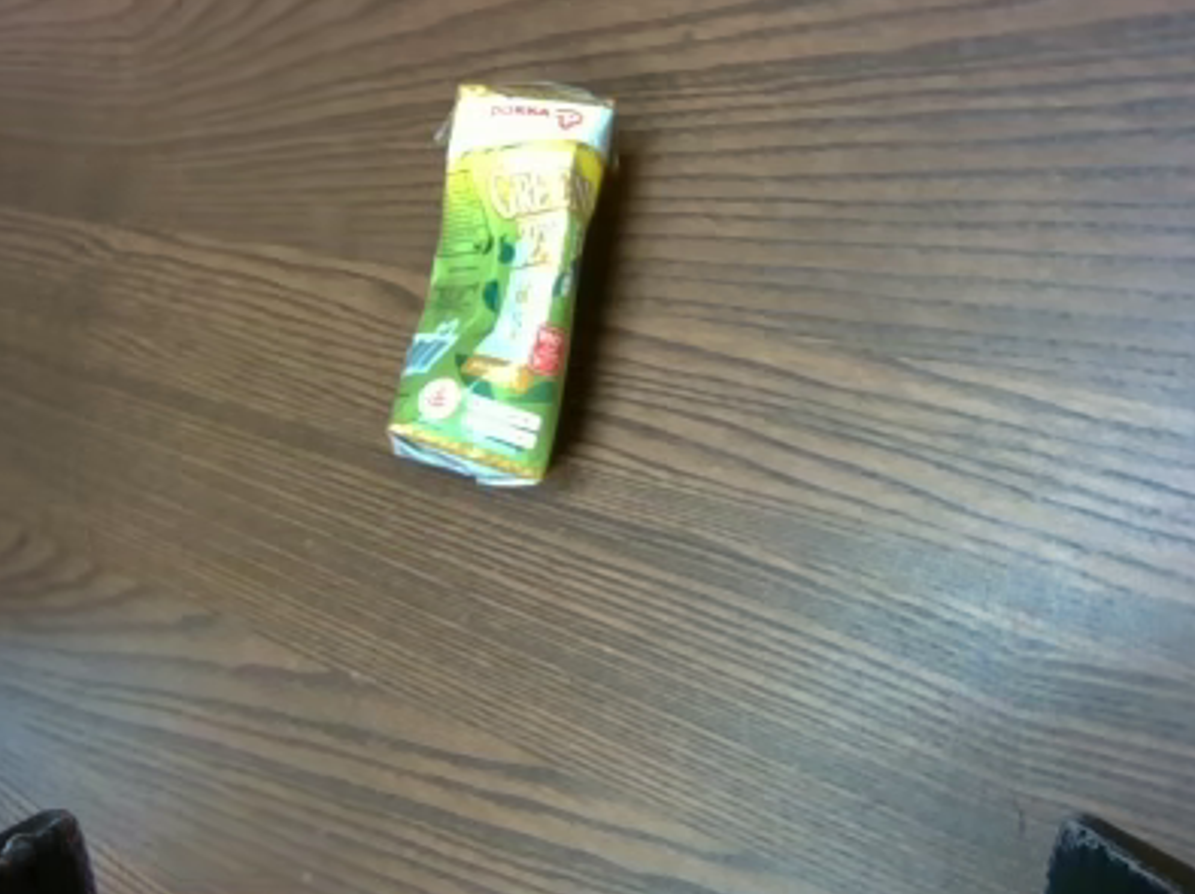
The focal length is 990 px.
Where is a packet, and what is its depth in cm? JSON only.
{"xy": [480, 395], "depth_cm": 32.4}
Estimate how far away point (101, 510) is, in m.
0.476
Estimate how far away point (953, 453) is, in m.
0.296
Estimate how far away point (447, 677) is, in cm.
37.2
